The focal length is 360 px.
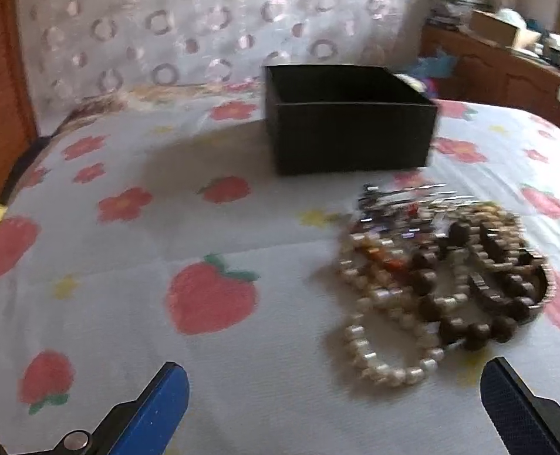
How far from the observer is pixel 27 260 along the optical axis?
207 mm

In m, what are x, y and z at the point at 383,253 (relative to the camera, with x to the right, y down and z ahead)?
(0.054, 0.013, 0.183)

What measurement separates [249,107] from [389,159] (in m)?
0.189

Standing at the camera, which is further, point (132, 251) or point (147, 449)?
point (132, 251)

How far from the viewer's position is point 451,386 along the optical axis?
13.3cm

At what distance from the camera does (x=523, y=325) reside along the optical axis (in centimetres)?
15.5

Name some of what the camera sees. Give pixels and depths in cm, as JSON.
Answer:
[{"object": "bed", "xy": [230, 390], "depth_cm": 13.9}, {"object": "black box", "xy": [349, 120], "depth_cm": 24.5}, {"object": "wooden dresser", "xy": [522, 85], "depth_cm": 129.9}]

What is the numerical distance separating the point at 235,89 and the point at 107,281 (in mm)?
1263

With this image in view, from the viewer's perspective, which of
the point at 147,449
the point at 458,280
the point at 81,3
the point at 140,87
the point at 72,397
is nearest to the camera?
the point at 147,449

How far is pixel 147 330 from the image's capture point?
6.47 inches

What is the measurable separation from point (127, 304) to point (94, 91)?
2.102 m

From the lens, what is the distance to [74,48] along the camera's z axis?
162.4 centimetres

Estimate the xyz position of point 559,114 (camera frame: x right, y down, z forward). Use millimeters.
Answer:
(1135, -517, 1128)

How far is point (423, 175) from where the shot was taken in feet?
0.892

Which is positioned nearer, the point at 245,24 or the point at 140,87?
the point at 140,87

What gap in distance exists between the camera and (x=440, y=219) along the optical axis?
0.731ft

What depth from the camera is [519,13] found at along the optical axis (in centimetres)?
153.1

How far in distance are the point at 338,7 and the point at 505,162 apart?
6.358ft
